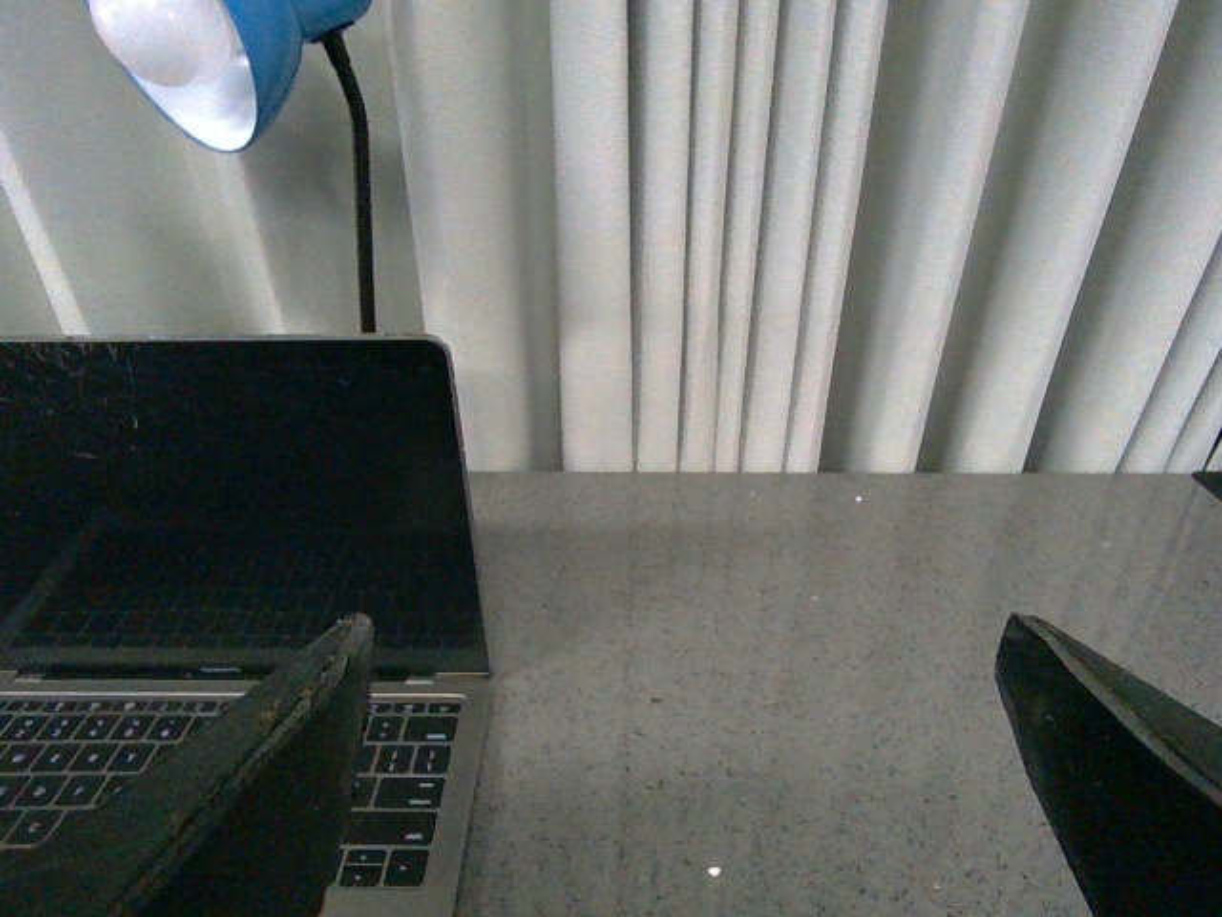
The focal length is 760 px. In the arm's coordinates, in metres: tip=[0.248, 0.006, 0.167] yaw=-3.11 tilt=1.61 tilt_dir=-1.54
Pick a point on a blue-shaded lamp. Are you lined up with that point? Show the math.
Blue-shaded lamp: at (201, 58)
Going straight down, the gripper lands: below the picture
Gap right in the picture ≈ -0.200 m
Gap up in the picture ≈ 0.319 m
Picture right, in the arm's axes = (cos(yaw), sin(yaw)) = (cos(-3.11), sin(-3.11)) = (-1.000, -0.032)
Picture up, in the arm's axes = (-sin(yaw), cos(yaw)) = (0.032, -1.000)
Move = gap right * picture right + gap up * picture up = -0.200 * (-1.000, -0.032) + 0.319 * (0.032, -1.000) = (0.210, -0.313) m
New position = tip + move = (0.248, 0.006) + (0.210, -0.313) = (0.458, -0.307) m
Length of the move = sqrt(0.210^2 + (-0.313)^2) = 0.377 m
Lined up (within 0.02 m)? 0.377 >= 0.02, so no
